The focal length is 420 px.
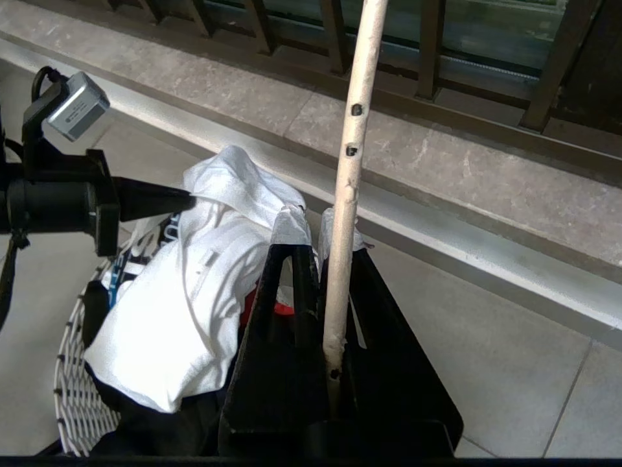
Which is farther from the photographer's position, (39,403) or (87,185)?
(39,403)

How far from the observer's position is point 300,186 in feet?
2.735

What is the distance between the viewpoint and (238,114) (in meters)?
0.681

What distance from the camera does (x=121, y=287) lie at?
415 mm

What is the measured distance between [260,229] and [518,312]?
522 mm

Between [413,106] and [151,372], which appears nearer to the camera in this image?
[151,372]

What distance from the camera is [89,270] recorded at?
95.6 cm

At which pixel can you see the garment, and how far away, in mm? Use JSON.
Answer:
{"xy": [185, 311], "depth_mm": 381}

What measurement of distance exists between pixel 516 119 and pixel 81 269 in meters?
0.934

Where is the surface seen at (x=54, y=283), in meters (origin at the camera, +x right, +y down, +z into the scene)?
(-0.616, 0.119, 0.966)

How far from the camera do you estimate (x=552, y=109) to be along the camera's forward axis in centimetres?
47.6

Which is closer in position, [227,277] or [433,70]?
[227,277]

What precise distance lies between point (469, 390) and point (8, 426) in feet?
3.015

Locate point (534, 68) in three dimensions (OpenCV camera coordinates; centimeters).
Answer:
(25.9, -19.2, 51.0)

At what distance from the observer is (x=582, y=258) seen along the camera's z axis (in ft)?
1.618

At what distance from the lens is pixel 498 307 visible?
2.424ft

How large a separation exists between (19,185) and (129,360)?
200 millimetres

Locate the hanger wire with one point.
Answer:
(354, 117)

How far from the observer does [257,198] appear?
413 millimetres
